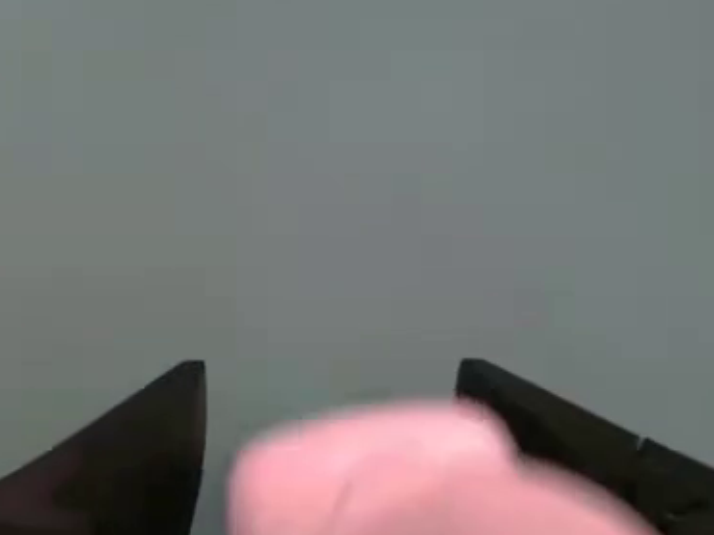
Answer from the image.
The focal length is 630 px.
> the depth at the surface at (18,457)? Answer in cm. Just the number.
12
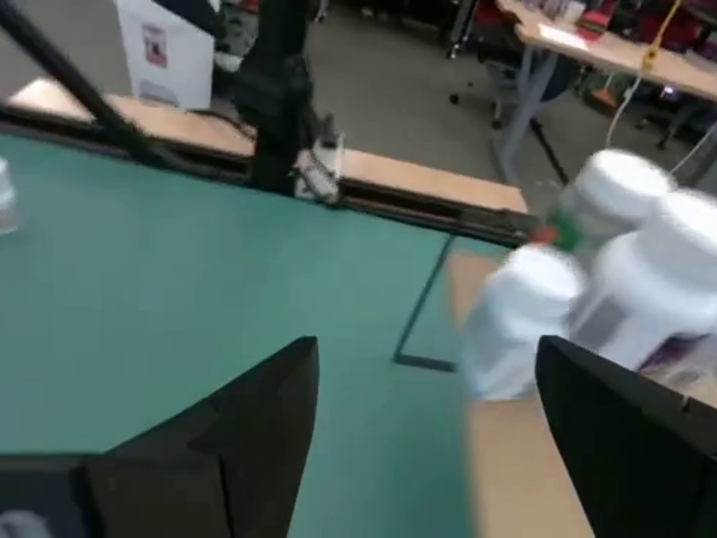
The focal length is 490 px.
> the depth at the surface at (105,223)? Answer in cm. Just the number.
51
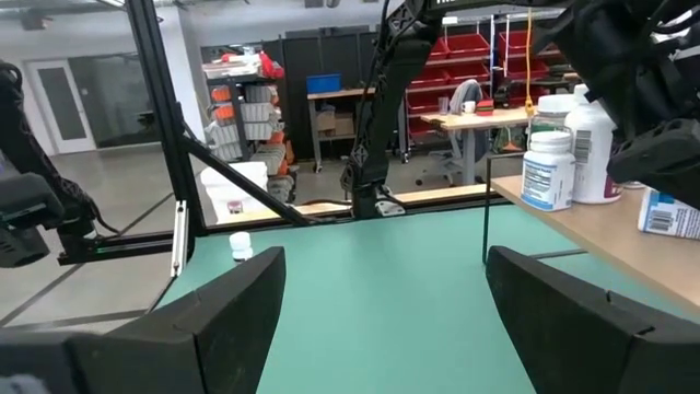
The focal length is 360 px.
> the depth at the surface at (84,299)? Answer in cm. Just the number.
209
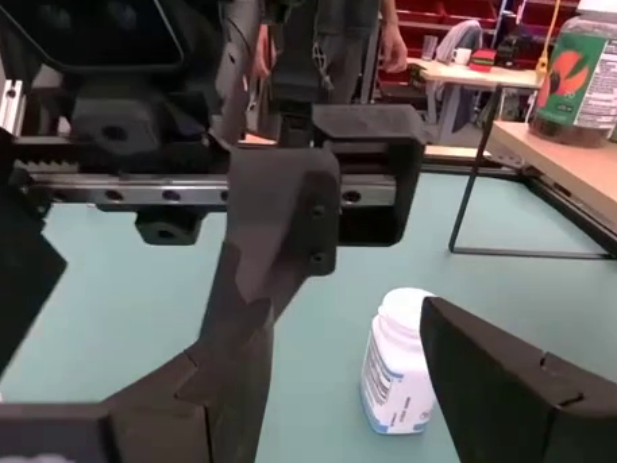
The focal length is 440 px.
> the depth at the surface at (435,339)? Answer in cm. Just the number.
10
